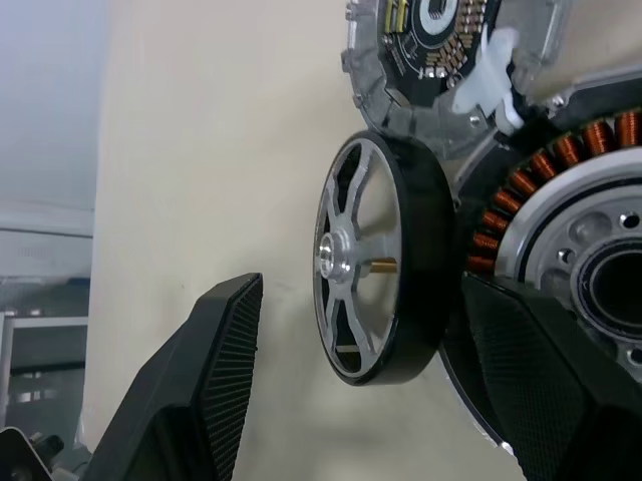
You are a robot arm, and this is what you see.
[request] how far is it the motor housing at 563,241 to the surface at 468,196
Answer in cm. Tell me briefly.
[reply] Estimated: 2.6cm.
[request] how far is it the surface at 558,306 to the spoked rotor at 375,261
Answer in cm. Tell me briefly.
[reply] Estimated: 5.8cm.
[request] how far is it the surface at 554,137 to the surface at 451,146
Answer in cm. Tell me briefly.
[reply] Estimated: 2.8cm.
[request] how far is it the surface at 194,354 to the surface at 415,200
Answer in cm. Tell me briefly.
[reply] Estimated: 6.6cm.
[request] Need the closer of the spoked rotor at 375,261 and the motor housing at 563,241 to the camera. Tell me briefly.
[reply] Looks like the motor housing.
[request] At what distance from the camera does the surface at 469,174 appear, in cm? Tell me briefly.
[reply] It's about 11.0cm away.
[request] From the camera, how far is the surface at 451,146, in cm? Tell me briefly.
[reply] Looks like 12.0cm.
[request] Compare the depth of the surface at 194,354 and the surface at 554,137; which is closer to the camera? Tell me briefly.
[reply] Going with the surface at 194,354.
